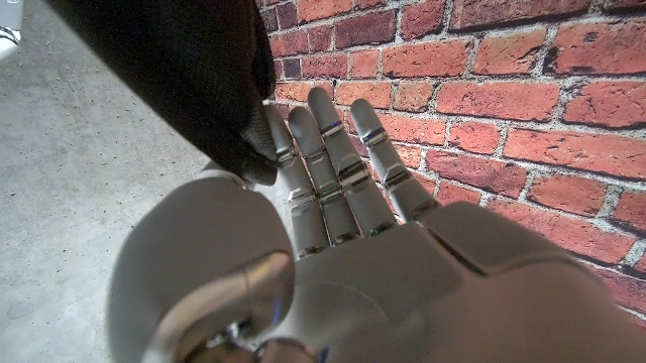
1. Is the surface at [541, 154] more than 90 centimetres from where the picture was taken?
No.
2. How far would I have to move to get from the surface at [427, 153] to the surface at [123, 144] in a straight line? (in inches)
35.1 inches.
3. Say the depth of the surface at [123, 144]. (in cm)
70.6 centimetres.
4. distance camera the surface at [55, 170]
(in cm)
61.1 centimetres.
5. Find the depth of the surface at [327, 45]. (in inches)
25.5 inches.
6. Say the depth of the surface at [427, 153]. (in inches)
21.2 inches.
